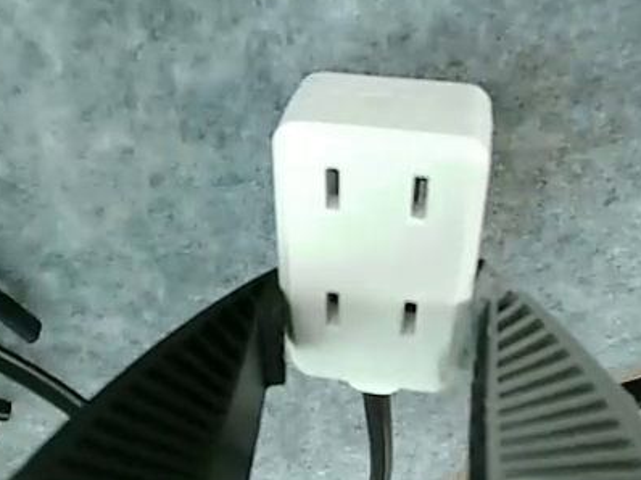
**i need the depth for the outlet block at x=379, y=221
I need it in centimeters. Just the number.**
10.9

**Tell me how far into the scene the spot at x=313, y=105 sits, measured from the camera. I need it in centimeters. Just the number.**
10.6

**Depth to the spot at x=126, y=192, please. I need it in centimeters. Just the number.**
13.2

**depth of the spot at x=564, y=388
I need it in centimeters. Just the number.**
9.6

